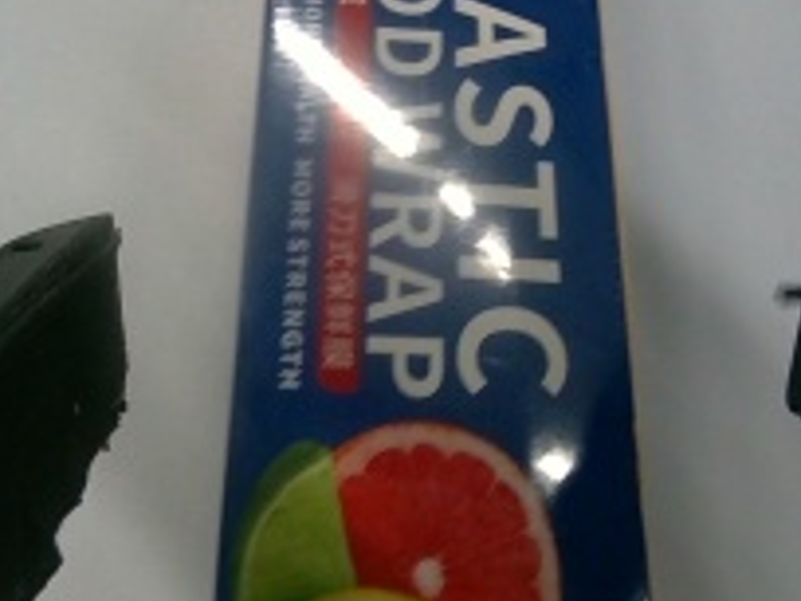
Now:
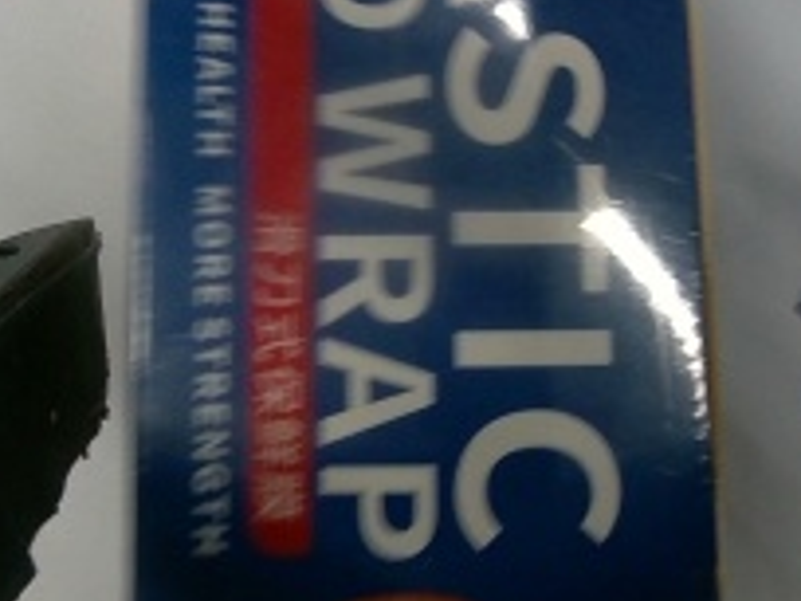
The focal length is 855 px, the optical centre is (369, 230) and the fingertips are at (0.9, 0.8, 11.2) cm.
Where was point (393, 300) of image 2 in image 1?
[417, 233]
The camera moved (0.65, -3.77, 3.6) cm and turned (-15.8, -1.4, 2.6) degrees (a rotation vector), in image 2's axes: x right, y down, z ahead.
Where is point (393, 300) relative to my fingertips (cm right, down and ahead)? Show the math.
Match in image 1: (417, 233)
Lens distortion: small
With the camera's turn undone = (417, 233) rotated by (15.8, 1.4, -2.6) degrees = (435, -12)
Shift in y = -12 − 300 = -312 px
Pixels from centre = -12 − 230 = -242 px
Depth = (focal length × move down − pixels from centre × move ahead) ÷ shift = (855 × (-3.77) − (-242) × 3.6) ÷ (-312) = (-3223.35 − (-871.2)) ÷ (-312) = -2352.15 ÷ (-312) = 7.5 cm
Right of the camera = (x − centre x) × depth ÷ focal length = (393 − 369) × 7.5 ÷ 855 = 0.2 cm
Down from the camera = (y − centre y) × depth ÷ focal length = (300 − 230) × 7.5 ÷ 855 = 0.6 cm
Offset = (right, down, depth) − fingertips = (0.2, 0.6, 7.5) − (0.9, 0.8, 11.2) = (-0.7, -0.2, -3.7) cm
Is that point where the fingertips would close? maybe
